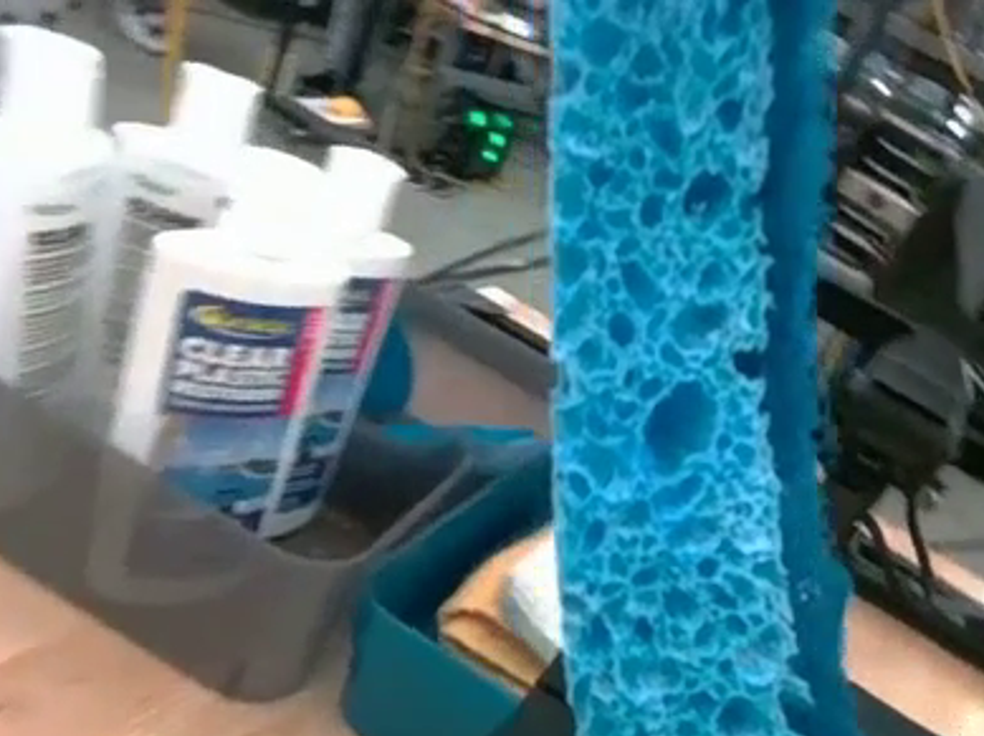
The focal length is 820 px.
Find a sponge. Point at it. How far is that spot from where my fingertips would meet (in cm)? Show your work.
Where the fingertips would meet: at (656, 606), depth ≈ 11.0 cm
Sponge: at (684, 395), depth ≈ 6.2 cm
Forward = object depth − fingertip depth = 6.2 − 11.0 = -4.8 cm
Right of the fingertips ≈ -0.2 cm
Down from the fingertips ≈ -2.4 cm
Total distance = √(forward² + right² + down²) = √((-4.8)² + (-0.2)² + (-2.4)²) = 5.4 cm
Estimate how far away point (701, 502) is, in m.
0.062
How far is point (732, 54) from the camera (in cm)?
6.0
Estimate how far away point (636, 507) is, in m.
0.062
